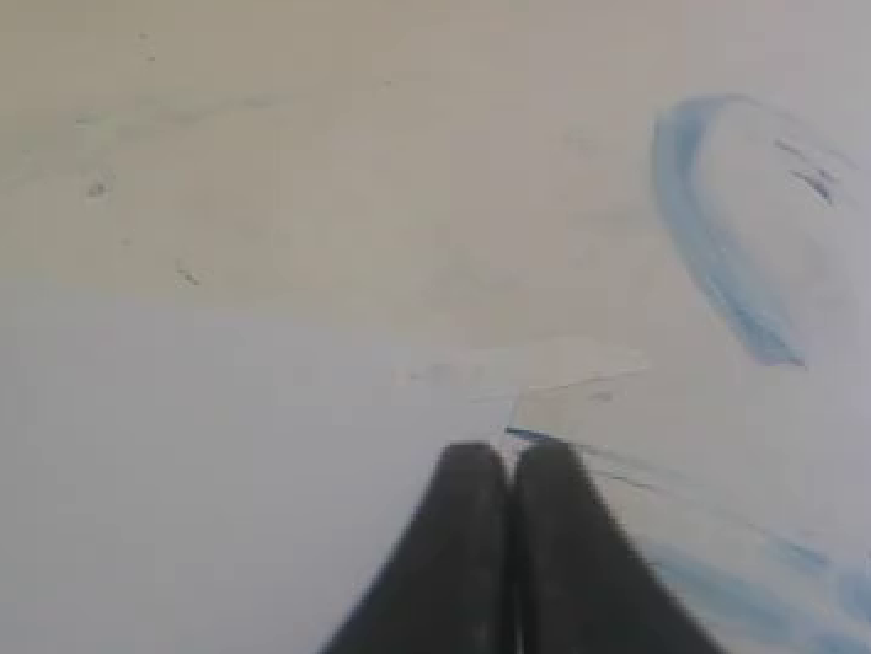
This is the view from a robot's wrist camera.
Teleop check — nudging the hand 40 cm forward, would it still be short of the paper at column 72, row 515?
Nope.
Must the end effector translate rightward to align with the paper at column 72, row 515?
Nope.
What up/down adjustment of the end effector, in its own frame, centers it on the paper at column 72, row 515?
11.0 cm down.
